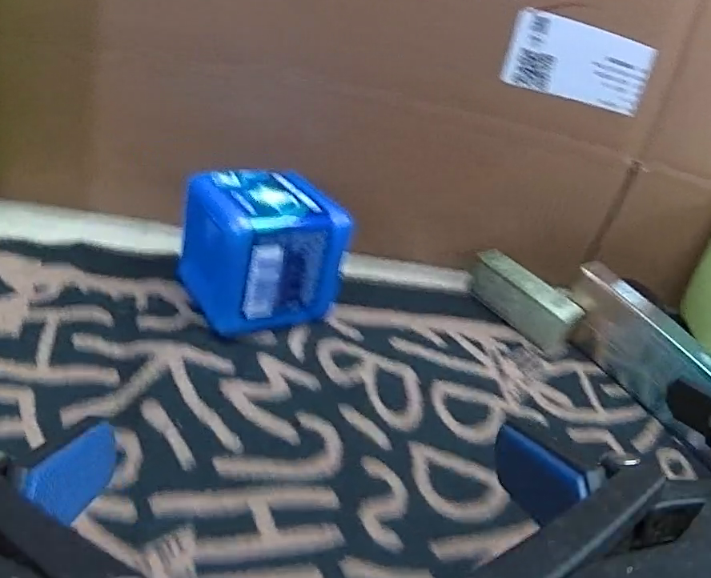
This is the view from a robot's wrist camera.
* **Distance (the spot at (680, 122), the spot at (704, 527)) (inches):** 11.7
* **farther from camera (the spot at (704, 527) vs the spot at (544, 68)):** spot at (544, 68)
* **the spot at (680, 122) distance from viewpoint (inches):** 11.7
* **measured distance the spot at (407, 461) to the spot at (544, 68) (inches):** 7.7
